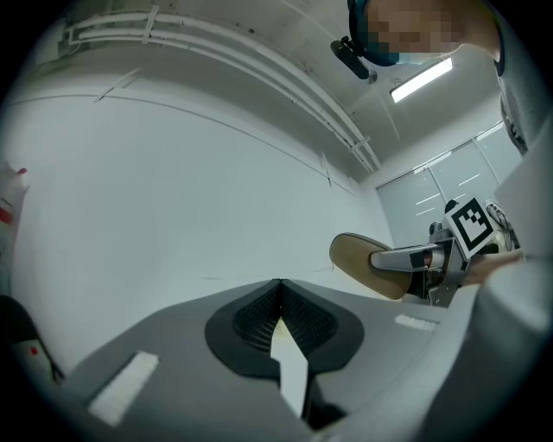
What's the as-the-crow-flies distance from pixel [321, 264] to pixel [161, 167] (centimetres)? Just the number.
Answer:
123.0
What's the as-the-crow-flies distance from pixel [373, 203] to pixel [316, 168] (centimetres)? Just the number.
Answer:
147.7
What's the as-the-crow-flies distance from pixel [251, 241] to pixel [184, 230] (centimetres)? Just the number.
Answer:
34.6
